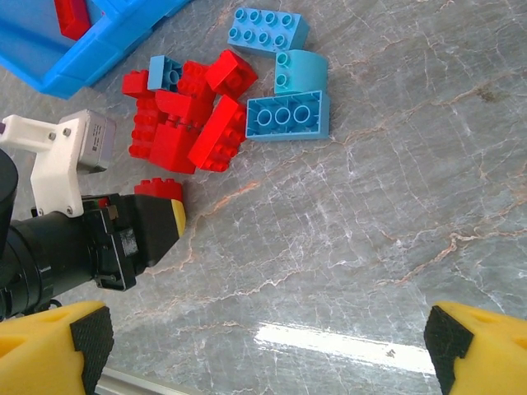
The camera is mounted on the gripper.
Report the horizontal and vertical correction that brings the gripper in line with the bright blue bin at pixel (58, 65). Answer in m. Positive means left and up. [+0.228, +0.047]
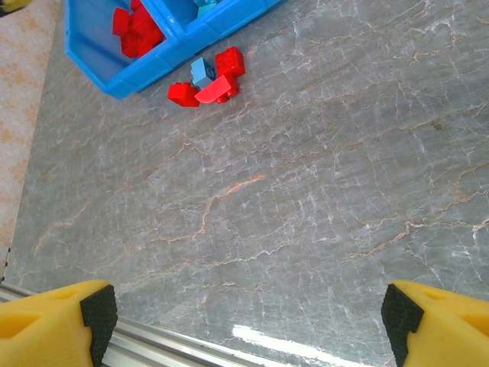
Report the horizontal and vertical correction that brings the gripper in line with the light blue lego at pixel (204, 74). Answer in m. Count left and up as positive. [+0.055, +0.029]
